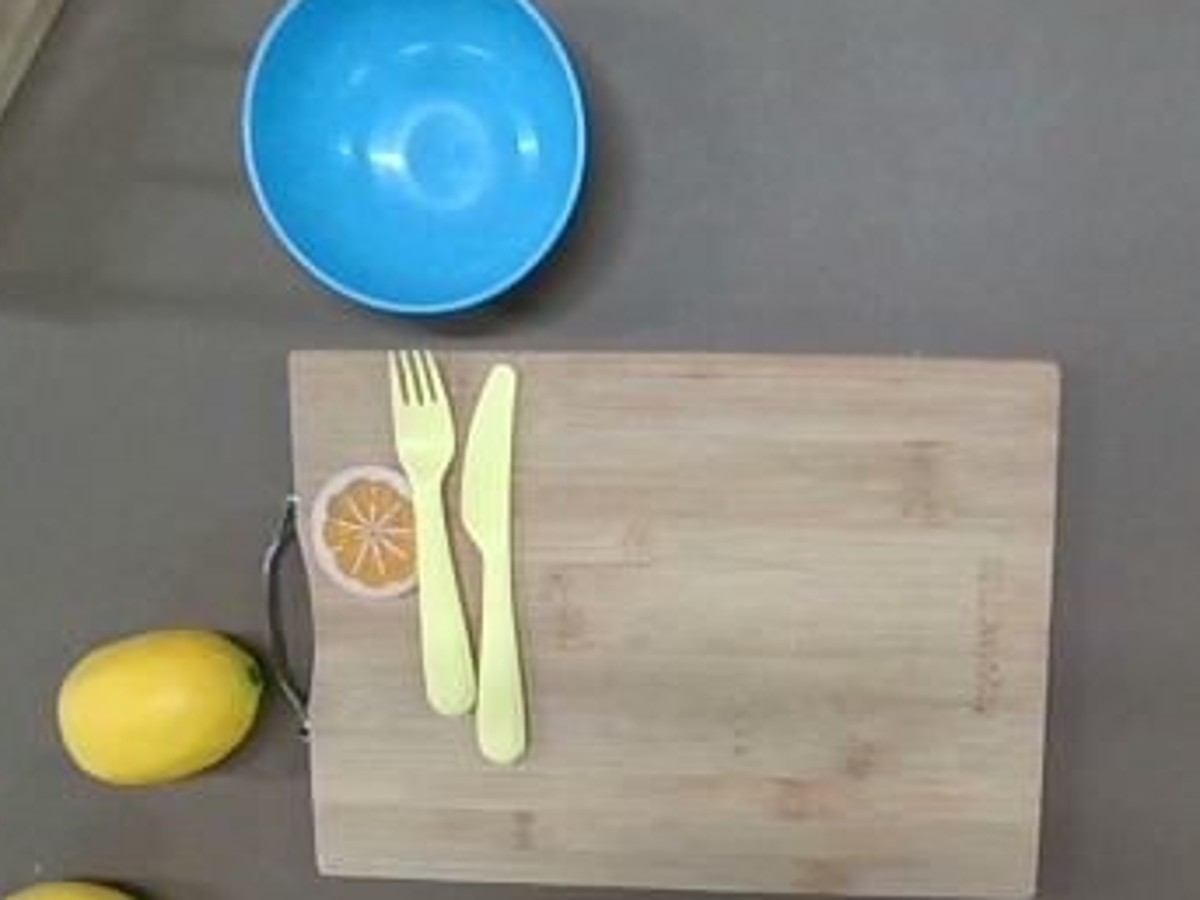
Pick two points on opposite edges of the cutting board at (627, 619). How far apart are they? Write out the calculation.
Actual size ≈ 31.9 cm
Opposite edges: (313, 611), (1047, 631)
Apparent size = √((1047 − 313)² + (631 − 611)²) = 734 px
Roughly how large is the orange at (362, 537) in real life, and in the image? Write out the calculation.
Actual size ≈ 5.4 cm
Opposite edges: (362, 467), (362, 593)
Apparent size = 593 − 467 = 126 px
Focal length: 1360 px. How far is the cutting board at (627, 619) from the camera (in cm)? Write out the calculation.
Distance from the camera = focal length × actual size / apparent size = 1360 × 31.9 / 734 = 59.1 cm
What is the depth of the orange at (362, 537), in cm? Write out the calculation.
Distance from the camera = focal length × actual size / apparent size = 1360 × 5.4 / 126 = 58.3 cm
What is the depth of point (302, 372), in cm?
57.5
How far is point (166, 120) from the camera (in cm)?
57.2
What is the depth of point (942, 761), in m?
0.595
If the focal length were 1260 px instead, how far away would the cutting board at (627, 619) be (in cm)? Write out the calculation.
Distance from the camera = focal length × actual size / apparent size = 1260 × 31.9 / 734 = 54.8 cm
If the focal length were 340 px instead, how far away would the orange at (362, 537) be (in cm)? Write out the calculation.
Distance from the camera = focal length × actual size / apparent size = 340 × 5.4 / 126 = 14.6 cm
